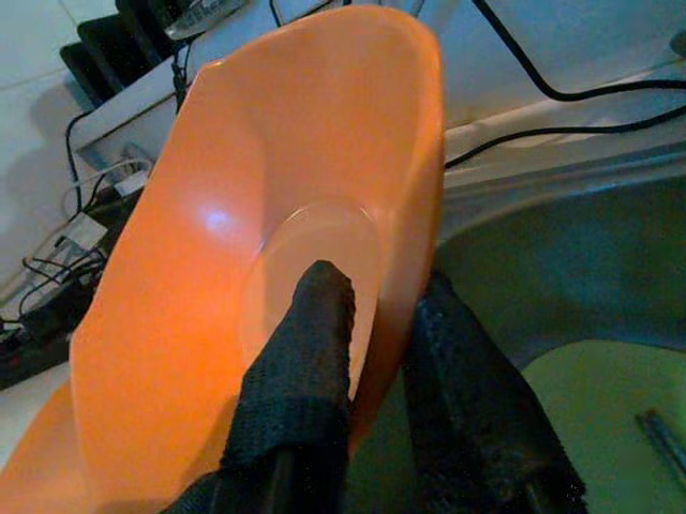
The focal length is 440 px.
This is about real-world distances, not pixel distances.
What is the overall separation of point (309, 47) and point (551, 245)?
264 millimetres

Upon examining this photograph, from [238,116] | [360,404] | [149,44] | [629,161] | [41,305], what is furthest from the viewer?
[149,44]

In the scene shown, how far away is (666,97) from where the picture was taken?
1.034 ft

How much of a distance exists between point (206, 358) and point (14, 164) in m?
0.707

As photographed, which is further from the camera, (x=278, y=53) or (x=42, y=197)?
(x=42, y=197)

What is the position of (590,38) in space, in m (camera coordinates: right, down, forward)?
(0.191, -0.166, 0.323)

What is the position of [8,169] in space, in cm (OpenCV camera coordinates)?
(-53.7, -13.7, 68.4)

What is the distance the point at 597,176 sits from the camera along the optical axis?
318mm

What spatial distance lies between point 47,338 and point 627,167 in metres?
0.608

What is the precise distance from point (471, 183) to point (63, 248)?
611 millimetres

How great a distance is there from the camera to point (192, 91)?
20.3 centimetres

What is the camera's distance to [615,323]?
35.1 centimetres

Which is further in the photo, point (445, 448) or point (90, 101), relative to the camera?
point (90, 101)

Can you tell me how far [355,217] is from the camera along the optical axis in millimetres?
173

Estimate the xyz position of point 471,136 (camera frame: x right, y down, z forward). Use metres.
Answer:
(0.126, -0.115, 0.415)

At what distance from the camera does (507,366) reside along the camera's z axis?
6.7 centimetres

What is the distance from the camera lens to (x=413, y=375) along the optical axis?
73mm

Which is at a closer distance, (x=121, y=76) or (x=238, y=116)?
(x=238, y=116)

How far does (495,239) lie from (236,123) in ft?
0.761

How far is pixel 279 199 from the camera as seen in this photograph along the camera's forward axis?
20.9 cm

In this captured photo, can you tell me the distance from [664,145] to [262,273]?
0.303 meters

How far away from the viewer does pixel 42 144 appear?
28.46 inches

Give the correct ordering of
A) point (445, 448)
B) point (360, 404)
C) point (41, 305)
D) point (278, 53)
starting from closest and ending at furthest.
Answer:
point (445, 448), point (360, 404), point (278, 53), point (41, 305)
